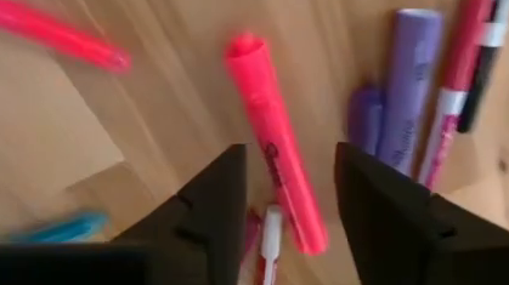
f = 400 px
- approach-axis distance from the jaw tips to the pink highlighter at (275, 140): 0.062 m
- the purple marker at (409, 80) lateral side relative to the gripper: right
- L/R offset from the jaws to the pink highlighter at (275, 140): left: 0.002 m
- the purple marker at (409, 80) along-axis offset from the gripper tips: 0.070 m
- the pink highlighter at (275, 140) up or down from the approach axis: down
